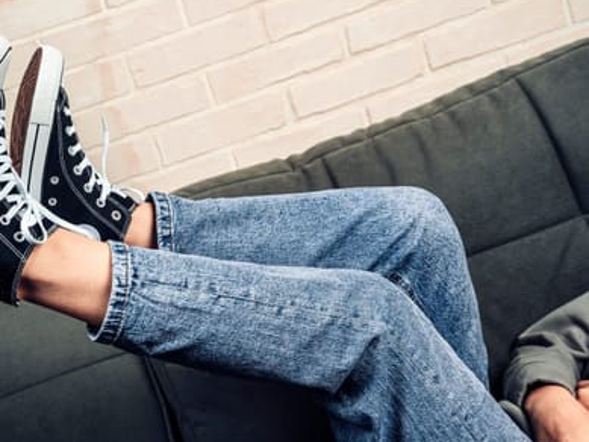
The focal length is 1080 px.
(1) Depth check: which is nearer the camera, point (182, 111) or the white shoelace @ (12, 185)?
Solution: The white shoelace @ (12, 185) is nearer.
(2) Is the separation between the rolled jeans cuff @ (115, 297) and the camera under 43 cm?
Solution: no
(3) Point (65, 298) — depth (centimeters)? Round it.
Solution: It's roughly 109 cm from the lens.
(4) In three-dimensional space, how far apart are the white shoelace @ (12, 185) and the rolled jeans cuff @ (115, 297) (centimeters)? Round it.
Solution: About 20 cm apart.
